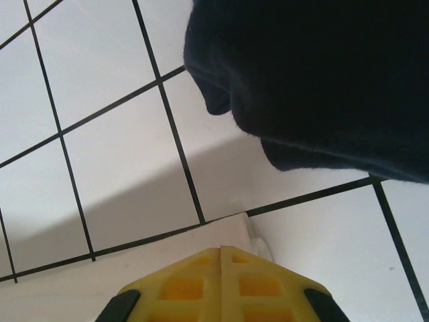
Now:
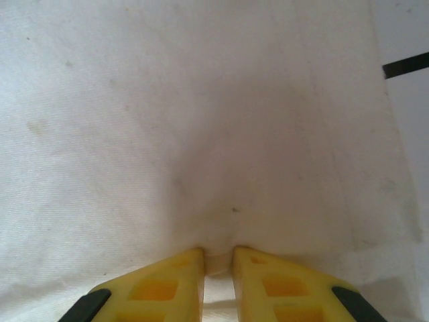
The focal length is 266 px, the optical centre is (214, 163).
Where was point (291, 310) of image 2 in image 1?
on the gripper
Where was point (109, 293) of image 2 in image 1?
on the gripper
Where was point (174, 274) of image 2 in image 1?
on the gripper
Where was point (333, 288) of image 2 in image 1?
on the gripper
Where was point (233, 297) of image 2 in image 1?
out of view
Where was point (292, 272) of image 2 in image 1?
on the gripper
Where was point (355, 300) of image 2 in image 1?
on the gripper
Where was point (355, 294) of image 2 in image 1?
on the gripper
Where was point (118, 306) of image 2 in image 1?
on the gripper
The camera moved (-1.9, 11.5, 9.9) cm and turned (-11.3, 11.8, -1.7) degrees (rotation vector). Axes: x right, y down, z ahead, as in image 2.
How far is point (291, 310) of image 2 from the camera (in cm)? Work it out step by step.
In image 1: it moves with the camera, so can't triangulate
Depth by eye ≈ 5.7 cm
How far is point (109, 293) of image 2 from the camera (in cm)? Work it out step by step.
In image 1: it moves with the camera, so can't triangulate
Depth by eye ≈ 6.3 cm
